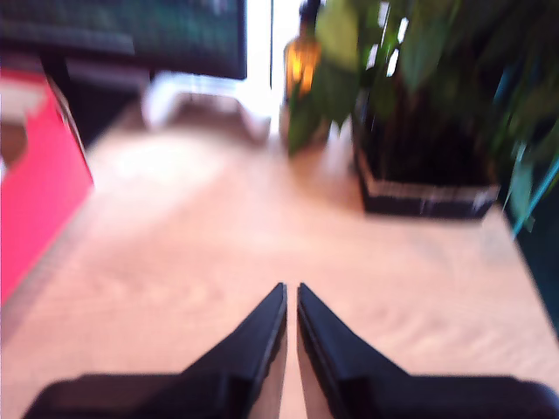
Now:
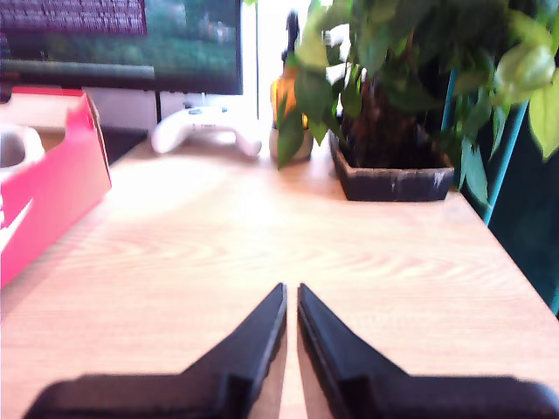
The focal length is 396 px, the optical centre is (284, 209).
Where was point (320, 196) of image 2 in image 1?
[334, 205]
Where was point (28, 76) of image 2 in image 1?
out of view
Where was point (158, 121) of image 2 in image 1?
[150, 79]
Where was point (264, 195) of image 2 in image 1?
[269, 202]
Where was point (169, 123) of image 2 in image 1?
[162, 90]
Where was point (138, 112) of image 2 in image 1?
hidden
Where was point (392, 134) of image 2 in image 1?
[428, 133]
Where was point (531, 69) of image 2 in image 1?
out of view
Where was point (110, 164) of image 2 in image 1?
[92, 144]
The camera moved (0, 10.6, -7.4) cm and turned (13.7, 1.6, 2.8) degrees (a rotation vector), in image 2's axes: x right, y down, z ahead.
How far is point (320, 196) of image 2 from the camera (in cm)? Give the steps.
Same point in image 1: (334, 205)
Lens distortion: small
Corrected for the turn = (334, 205) rotated by (-13.7, -1.6, -2.8) degrees = (326, 299)
Parallax in y = 299 - 196 = 103 px
Pixels from centre = 299 - 209 = 90 px
Depth = (focal length * move down - pixels from centre * move ahead) / parallax = (396 * 10.6 - 90 * (-7.4)) / 103 = (4197.6 - (-666)) / 103 = 4863.6 / 103 = 47.2 cm
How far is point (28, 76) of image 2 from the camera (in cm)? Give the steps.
Same point in image 1: out of view, so can't triangulate
Depth by eye: about 45.8 cm
